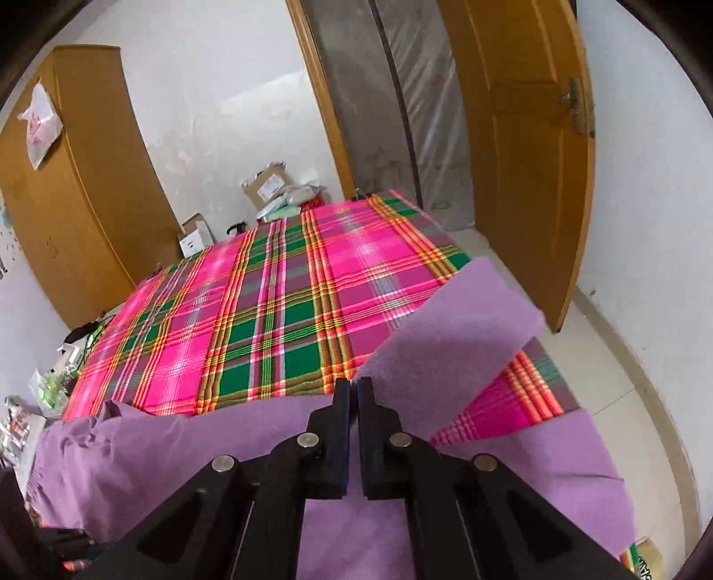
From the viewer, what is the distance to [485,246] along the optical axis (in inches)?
61.39

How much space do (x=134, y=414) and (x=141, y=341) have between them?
195 millimetres

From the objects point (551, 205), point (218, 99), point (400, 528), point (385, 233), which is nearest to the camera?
point (400, 528)

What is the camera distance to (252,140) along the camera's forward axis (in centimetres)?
107.8

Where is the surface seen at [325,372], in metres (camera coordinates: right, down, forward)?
(-0.025, 0.052, 0.238)

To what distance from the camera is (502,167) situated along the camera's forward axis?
107.9cm

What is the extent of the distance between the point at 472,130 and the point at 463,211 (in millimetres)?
597

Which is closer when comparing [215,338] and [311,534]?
[311,534]

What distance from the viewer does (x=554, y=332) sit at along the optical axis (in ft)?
3.22

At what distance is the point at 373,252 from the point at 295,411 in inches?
10.01

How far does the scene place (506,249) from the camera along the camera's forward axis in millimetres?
1329

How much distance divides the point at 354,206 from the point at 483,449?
20.49 inches

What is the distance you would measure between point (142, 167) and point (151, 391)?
1.39m

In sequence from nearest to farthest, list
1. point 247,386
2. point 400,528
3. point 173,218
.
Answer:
point 400,528 < point 247,386 < point 173,218

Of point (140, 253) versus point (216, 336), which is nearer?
point (216, 336)

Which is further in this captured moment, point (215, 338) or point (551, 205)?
point (551, 205)

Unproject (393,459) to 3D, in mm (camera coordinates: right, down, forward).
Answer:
(12, 45, 76)

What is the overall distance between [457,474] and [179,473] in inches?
8.45

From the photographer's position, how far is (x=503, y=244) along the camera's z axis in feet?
4.43

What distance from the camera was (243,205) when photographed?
4.239 ft

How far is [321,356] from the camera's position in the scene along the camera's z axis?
0.25 metres

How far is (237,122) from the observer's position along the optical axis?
1002 mm

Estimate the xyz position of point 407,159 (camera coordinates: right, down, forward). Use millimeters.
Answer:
(323, -937, 1454)
